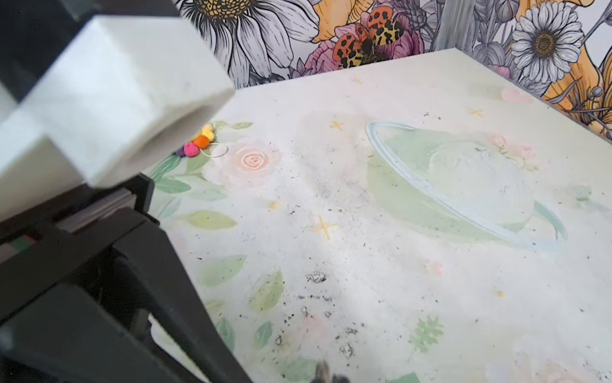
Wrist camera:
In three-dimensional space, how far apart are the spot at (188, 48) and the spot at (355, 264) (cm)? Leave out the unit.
29.8
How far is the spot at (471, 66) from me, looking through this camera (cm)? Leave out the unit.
66.4
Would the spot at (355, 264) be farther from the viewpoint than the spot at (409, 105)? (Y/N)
N
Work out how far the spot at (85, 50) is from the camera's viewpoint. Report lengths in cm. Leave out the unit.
6.8
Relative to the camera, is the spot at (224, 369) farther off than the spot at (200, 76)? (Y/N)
Y
